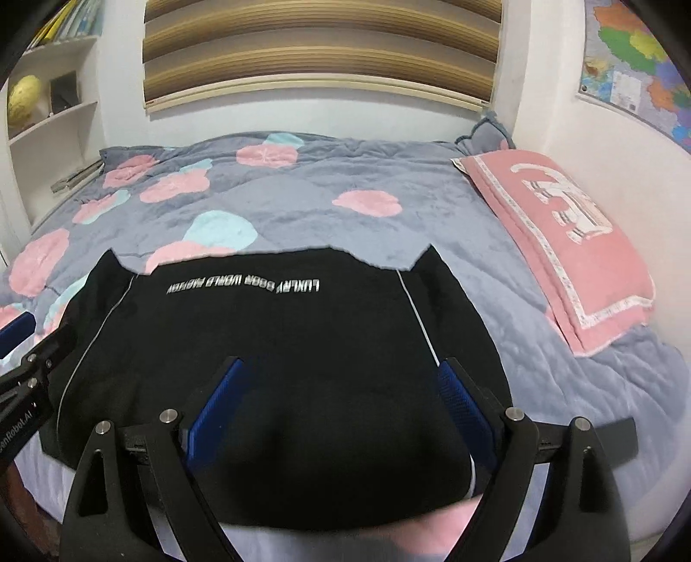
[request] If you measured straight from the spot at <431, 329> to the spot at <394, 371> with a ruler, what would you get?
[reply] Around 6.6 centimetres
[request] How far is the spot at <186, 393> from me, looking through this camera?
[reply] Around 17.7 centimetres
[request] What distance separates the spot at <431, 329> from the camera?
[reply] Around 26.0 centimetres
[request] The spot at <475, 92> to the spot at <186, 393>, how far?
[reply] Around 119.0 centimetres
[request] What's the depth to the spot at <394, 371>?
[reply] Around 22.3 centimetres
